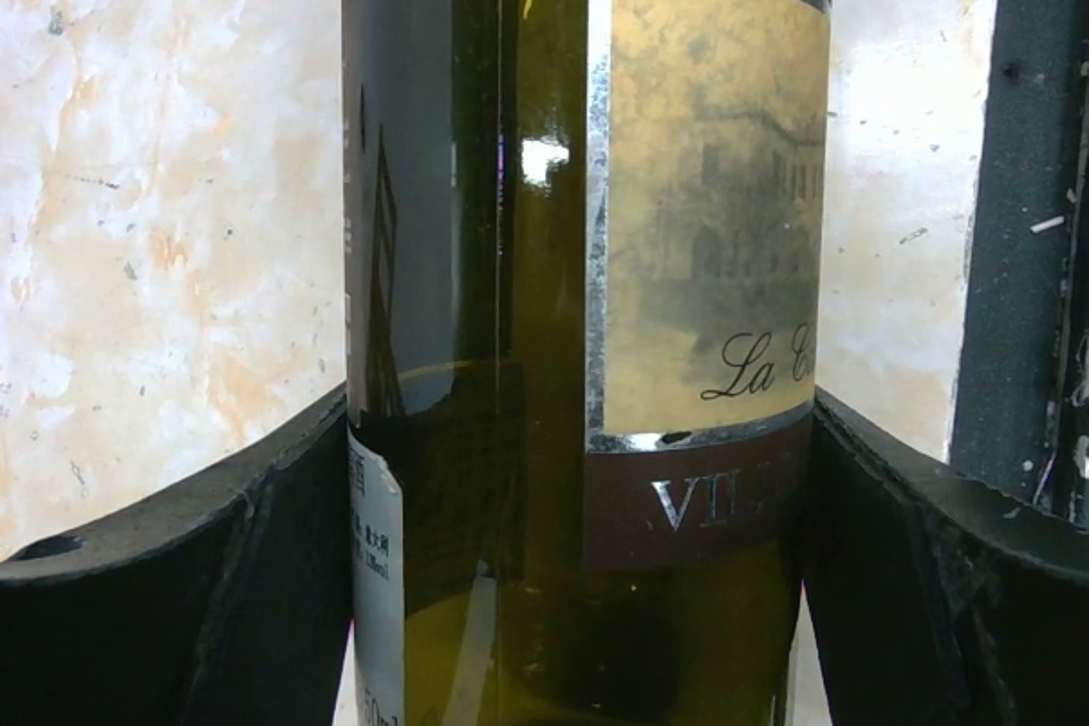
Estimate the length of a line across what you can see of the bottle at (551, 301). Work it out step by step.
Actual size: about 6.4 cm
Edges: (345, 301), (817, 301)
Size in the image = 817 - 345 = 472 px
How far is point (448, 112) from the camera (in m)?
0.091
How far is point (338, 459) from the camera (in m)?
0.114
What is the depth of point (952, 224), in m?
0.160
